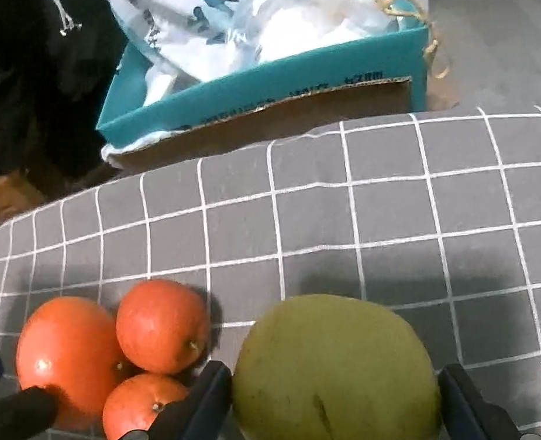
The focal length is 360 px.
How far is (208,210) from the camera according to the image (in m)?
0.198

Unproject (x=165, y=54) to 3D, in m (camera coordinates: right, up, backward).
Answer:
(-0.128, 0.196, -0.382)

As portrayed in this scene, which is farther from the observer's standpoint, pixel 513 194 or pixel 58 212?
pixel 58 212

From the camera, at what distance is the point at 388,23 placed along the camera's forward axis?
0.943ft

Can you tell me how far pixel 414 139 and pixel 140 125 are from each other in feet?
0.926

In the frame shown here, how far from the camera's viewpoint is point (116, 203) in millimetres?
221

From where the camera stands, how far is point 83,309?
0.153 m

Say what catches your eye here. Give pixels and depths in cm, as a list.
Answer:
- yellow-green fruit (335,391): 8.5 cm

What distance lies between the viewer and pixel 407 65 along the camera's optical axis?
12.33 inches

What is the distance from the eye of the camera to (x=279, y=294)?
174 millimetres

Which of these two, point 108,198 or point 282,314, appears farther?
point 108,198

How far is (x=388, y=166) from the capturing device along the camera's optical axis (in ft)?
0.584

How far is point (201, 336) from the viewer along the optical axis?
0.517ft

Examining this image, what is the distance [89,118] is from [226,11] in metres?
0.393

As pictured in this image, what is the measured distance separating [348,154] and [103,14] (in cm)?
44.7

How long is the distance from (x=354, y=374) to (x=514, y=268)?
0.110 m

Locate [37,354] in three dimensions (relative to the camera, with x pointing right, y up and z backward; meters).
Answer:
(-0.112, -0.055, -0.134)

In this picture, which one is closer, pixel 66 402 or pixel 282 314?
pixel 282 314
